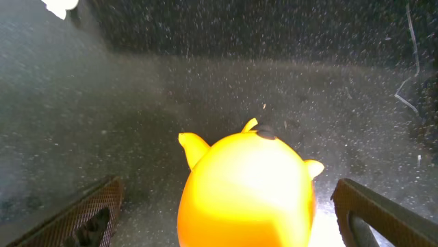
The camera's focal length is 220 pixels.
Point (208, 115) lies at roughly 22.2 cm from the camera.
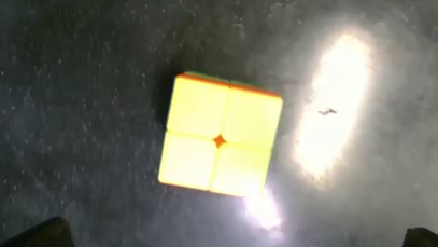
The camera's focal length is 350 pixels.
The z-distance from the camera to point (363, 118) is 22.0 cm.
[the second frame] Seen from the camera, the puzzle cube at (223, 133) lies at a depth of 17.0 cm.
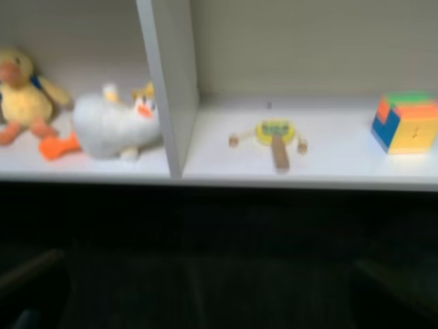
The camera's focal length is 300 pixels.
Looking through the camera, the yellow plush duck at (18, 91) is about 41.7 cm away.
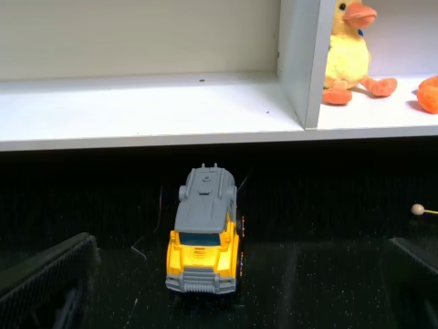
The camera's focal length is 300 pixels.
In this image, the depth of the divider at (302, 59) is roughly 30.0 cm.
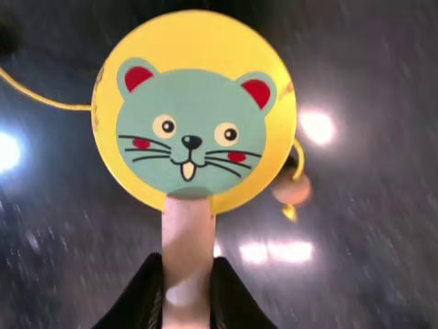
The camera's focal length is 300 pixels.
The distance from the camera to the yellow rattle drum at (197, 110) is 6.8 cm.
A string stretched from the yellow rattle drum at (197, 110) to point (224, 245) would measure 5.8 cm.
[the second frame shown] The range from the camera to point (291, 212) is 23.0 cm.
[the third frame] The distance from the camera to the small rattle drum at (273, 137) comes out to 39.1 cm.
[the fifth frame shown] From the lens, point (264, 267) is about 11.2 cm away.
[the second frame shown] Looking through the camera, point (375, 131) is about 22.2 cm away.
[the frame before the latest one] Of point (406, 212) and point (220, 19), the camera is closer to point (406, 212).
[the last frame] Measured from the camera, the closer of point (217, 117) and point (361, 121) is point (217, 117).
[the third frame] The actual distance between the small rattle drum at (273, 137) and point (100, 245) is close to 26.9 cm.
